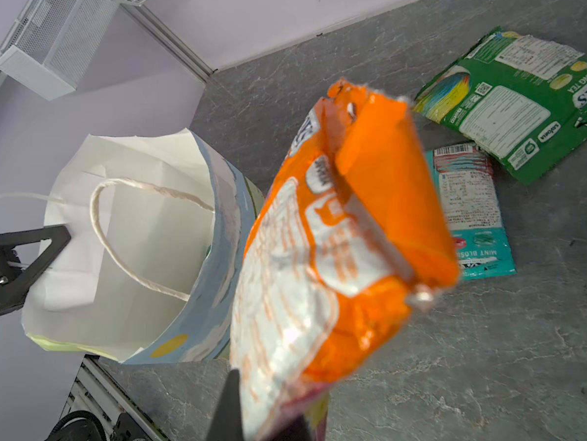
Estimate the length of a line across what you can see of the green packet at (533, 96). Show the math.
Physical size ≈ 15.5 cm
Edge pixels: (484, 36), (576, 147)
Apparent size = √((576 - 484)² + (147 - 36)²) = 144 px
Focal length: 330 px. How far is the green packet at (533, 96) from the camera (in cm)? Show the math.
Distance from the camera = focal length × physical size / apparent size = 330 × 15.5 / 144 = 35.5 cm
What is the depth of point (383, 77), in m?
0.504
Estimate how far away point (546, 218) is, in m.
0.310
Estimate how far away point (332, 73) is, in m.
0.582
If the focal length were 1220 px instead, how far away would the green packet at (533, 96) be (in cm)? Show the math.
Distance from the camera = focal length × physical size / apparent size = 1220 × 15.5 / 144 = 131.3 cm
